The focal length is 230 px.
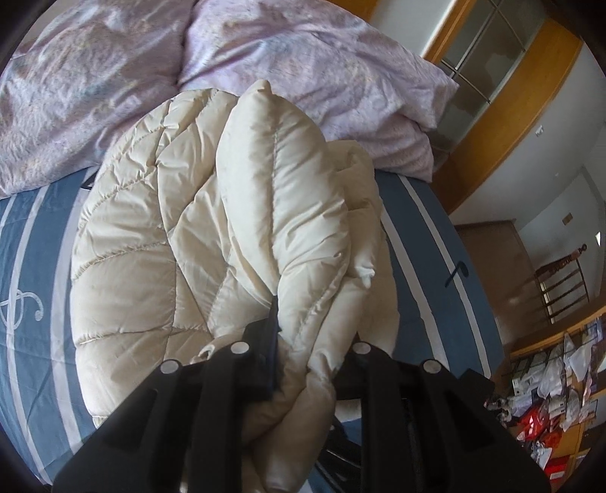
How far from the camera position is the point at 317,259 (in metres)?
0.088

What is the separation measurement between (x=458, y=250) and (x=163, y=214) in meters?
0.526

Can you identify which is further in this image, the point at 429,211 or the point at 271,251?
the point at 429,211

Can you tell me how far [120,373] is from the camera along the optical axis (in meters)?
0.104

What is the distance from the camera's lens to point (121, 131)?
250 millimetres

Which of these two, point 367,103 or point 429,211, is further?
point 429,211

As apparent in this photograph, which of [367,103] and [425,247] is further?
[425,247]

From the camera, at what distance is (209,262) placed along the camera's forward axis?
0.482ft

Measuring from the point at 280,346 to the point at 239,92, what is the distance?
0.345 m

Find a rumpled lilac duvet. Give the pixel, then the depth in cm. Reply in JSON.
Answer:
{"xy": [303, 64], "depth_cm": 26.2}

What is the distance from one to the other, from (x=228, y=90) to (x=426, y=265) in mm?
433

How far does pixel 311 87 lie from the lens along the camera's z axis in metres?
0.288

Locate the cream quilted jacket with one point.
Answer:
(197,235)

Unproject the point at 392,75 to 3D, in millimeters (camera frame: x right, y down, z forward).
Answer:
(168, -320, 323)

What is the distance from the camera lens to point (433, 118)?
414 millimetres

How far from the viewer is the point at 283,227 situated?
0.095 meters

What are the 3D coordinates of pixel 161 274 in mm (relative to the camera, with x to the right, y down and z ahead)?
(-96, 19, 138)

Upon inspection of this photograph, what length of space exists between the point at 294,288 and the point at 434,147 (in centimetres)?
150.4

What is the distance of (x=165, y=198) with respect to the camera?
14.9 centimetres
